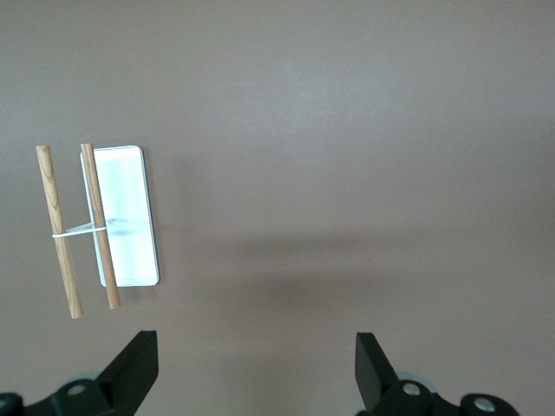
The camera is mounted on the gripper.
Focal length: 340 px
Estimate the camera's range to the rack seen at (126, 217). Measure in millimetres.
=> The depth is 573 mm.
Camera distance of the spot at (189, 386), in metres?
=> That's 0.621 m.
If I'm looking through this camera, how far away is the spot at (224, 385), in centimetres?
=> Roughly 61.3 cm.
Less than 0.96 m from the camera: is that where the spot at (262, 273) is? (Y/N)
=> Y
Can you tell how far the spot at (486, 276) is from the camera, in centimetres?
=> Roughly 53.2 cm from the viewpoint.
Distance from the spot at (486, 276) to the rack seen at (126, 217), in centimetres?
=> approx 60.1 cm
